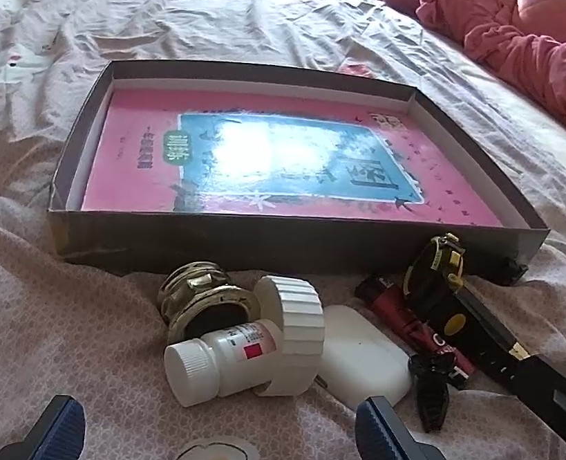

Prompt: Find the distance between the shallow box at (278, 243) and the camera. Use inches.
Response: It's about 8.2 inches away.

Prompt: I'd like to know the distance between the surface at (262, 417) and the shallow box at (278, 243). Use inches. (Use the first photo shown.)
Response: Around 3.3 inches.

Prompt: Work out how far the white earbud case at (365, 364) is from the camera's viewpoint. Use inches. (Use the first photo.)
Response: Close to 7.0 inches.

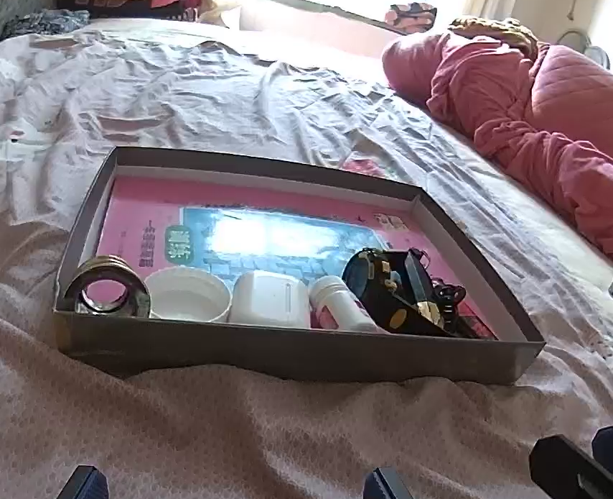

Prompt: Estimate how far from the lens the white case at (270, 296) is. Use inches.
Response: I'd estimate 9.6 inches.

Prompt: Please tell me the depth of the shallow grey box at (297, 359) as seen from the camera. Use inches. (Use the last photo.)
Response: The shallow grey box at (297, 359) sits about 8.8 inches away.

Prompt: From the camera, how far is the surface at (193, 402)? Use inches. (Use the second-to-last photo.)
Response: Depth: 5.9 inches.

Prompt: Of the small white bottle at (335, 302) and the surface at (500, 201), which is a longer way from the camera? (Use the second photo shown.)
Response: I think the surface at (500, 201).

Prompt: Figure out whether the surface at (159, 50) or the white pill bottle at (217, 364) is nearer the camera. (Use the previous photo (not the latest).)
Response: It's the white pill bottle at (217, 364).

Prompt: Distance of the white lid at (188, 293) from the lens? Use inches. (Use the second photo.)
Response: 9.3 inches, roughly.

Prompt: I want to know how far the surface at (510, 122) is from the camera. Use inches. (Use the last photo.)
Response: About 35.0 inches.

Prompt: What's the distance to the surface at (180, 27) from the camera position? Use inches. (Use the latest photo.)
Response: The depth is 57.3 inches.

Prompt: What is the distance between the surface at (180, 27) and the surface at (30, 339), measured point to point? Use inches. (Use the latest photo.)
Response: Roughly 61.9 inches in a straight line.

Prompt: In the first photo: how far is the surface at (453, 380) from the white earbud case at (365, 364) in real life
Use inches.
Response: ~2.3 inches

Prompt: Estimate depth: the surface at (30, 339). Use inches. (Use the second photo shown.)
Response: Somewhere near 7.4 inches.

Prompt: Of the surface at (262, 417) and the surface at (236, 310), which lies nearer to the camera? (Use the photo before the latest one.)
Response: Should be the surface at (262, 417).

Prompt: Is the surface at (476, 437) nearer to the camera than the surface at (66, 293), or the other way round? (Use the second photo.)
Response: The surface at (66, 293) is in front.

